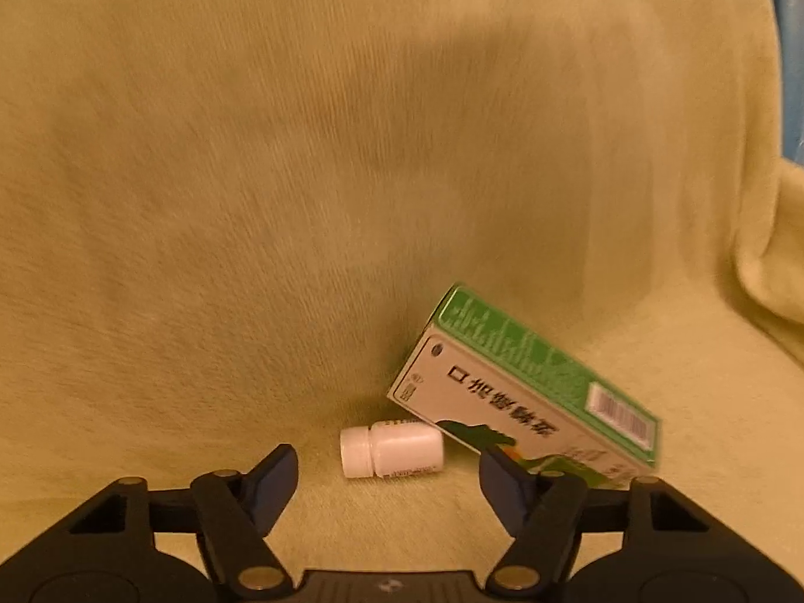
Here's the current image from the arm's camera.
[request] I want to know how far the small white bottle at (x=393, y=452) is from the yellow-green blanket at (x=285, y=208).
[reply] Roughly 11.6 cm in a straight line.
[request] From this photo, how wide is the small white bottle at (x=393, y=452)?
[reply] It measures about 2.6 cm.
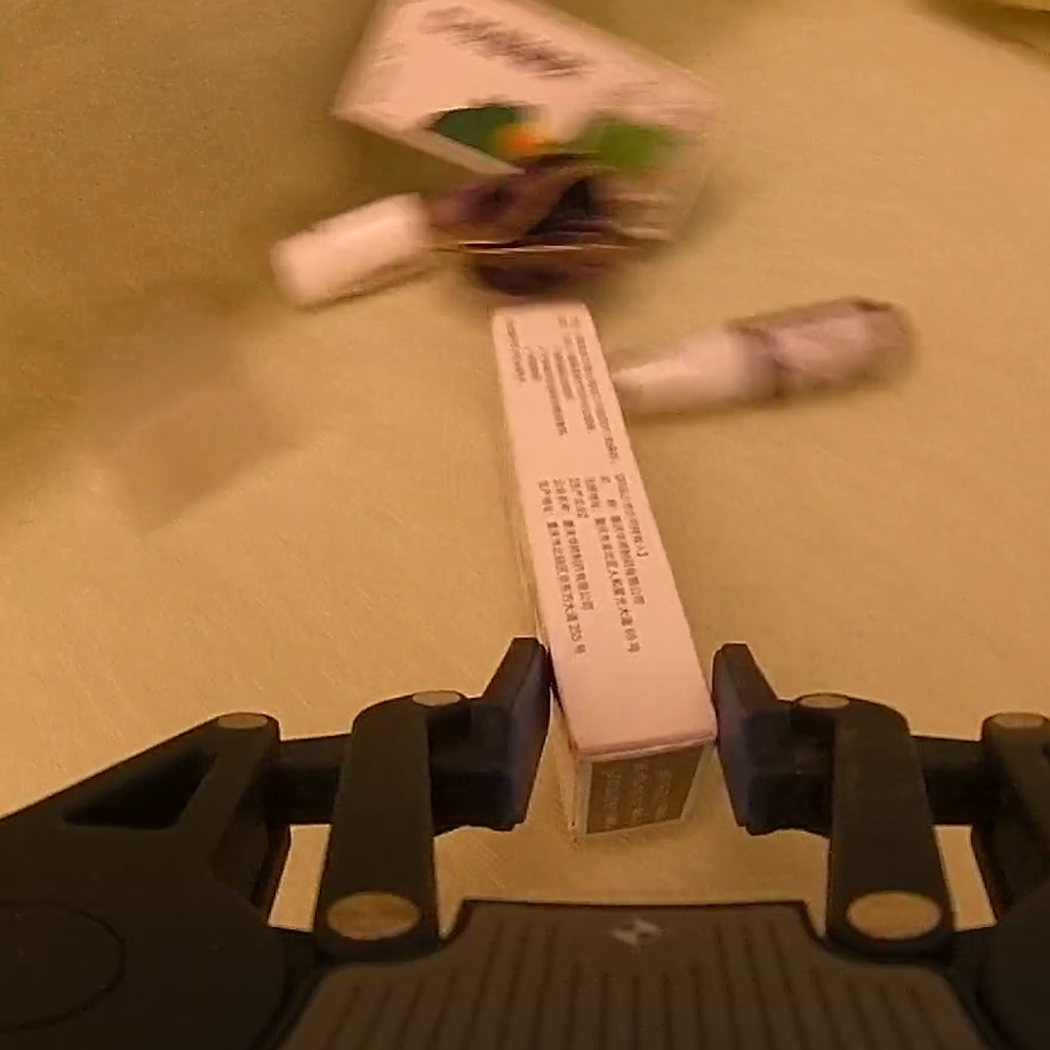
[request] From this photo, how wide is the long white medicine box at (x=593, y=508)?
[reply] It measures about 2.6 cm.
